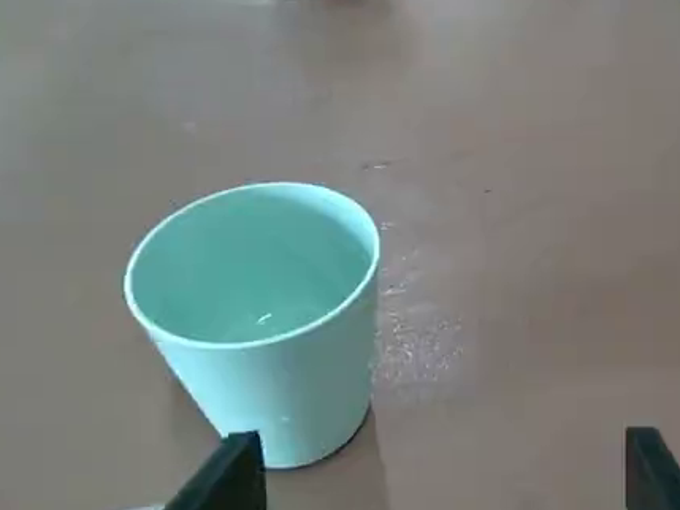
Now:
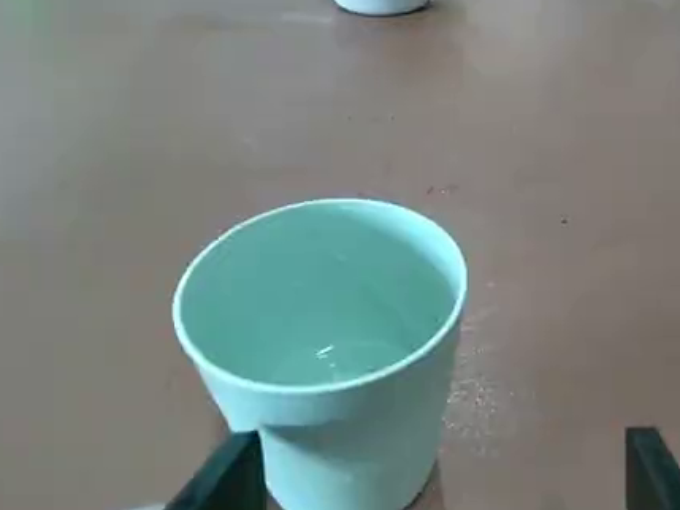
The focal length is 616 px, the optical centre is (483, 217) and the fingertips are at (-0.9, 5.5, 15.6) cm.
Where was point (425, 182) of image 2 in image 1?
[360, 159]
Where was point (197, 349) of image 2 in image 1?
[146, 315]
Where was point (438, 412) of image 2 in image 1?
[363, 363]
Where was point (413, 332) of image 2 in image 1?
[335, 296]
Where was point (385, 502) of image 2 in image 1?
[321, 442]
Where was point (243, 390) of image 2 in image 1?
[186, 347]
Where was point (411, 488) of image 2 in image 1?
[344, 430]
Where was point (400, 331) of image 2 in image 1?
[330, 296]
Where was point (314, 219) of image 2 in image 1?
[247, 202]
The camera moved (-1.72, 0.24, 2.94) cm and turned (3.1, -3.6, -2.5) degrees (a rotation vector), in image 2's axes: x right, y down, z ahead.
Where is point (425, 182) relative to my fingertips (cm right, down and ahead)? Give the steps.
Same point in image 1: (360, 159)
Lens distortion: small
Corrected for the turn = (360, 159) rotated by (-3.1, 3.6, 2.5) degrees = (402, 189)
Disparity in x = 402 - 425 = -23 px
Pixels from centre = 402 - 483 = -81 px
Depth = (focal length × move right - pixels from centre × move ahead) / disparity = (616 × (-1.72) - (-81) × 2.94) / (-23) = (-1059.52 - (-238.14)) / (-23) = -821.38 / (-23) = 35.7 cm
Right of the camera = (x - centre x) × depth / focal length = (425 - 483) × 35.7 / 616 = -3.4 cm
Down from the camera = (y - centre y) × depth / focal length = (182 - 217) × 35.7 / 616 = -2.0 cm
From the fingertips = (right, down, depth) - fingertips = (-3.4, -2.0, 35.7) - (-0.9, 5.5, 15.6) = (-2.5, -7.5, 20.1) cm
Is that point where the fingertips would close? no
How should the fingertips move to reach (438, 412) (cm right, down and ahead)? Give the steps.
Same point in image 1: (363, 363)
Lens distortion: small
Corrected for the turn = (363, 363) rotated by (-3.1, 3.6, 2.5) degrees = (394, 392)
Disparity in x = 394 - 438 = -44 px
Pixels from centre = 394 - 483 = -89 px
Depth = (focal length × move right - pixels from centre × move ahead) / disparity = (616 × (-1.72) - (-89) × 2.94) / (-44) = (-1059.52 - (-261.66)) / (-44) = -797.86 / (-44) = 18.1 cm
Right of the camera = (x - centre x) × depth / focal length = (438 - 483) × 18.1 / 616 = -1.3 cm
Down from the camera = (y - centre y) × depth / focal length = (412 - 217) × 18.1 / 616 = 5.7 cm
From the fingertips = (right, down, depth) - fingertips = (-1.3, 5.7, 18.1) - (-0.9, 5.5, 15.6) = (-0.4, 0.2, 2.5) cm
Is that point where the fingertips would close? no
